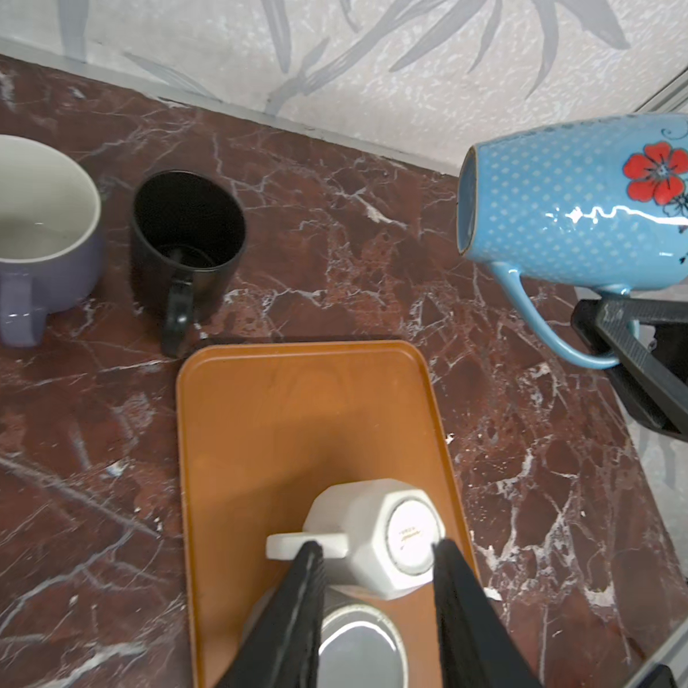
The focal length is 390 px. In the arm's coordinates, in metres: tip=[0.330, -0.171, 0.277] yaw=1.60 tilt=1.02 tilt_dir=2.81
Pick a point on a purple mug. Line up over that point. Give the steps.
Purple mug: pixel (9, 238)
Going straight down, the gripper lands at: (205, 556)
Gap right in the picture ≈ -0.182 m
Gap up in the picture ≈ 0.209 m
Picture right, in the arm's axes = (cos(yaw), sin(yaw)) = (cos(1.60), sin(1.60)) = (-0.029, 1.000)
Picture up, in the arm's axes = (-sin(yaw), cos(yaw)) = (-1.000, -0.029)
Move = gap right × picture right + gap up × picture up = -0.182 × (-0.029, 1.000) + 0.209 × (-1.000, -0.029) = (-0.204, -0.188) m
Goal = tip + move = (0.330, -0.171) + (-0.204, -0.188) = (0.126, -0.359) m
Length of the move = √((-0.204)² + (-0.188)²) = 0.277 m
Lined up to begin with (within 0.02 m)? 0.277 ≥ 0.02, so no
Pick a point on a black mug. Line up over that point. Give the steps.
Black mug: pixel (188, 238)
Going straight down, the gripper lands at: (205, 556)
Gap right in the picture ≈ -0.062 m
Gap up in the picture ≈ 0.238 m
Picture right, in the arm's axes = (cos(yaw), sin(yaw)) = (cos(1.60), sin(1.60)) = (-0.029, 1.000)
Picture up, in the arm's axes = (-sin(yaw), cos(yaw)) = (-1.000, -0.029)
Move = gap right × picture right + gap up × picture up = -0.062 × (-0.029, 1.000) + 0.238 × (-1.000, -0.029) = (-0.236, -0.069) m
Goal = tip + move = (0.330, -0.171) + (-0.236, -0.069) = (0.094, -0.240) m
Length of the move = √((-0.236)² + (-0.069)²) = 0.246 m
Lined up to begin with (within 0.02 m)? 0.246 ≥ 0.02, so no
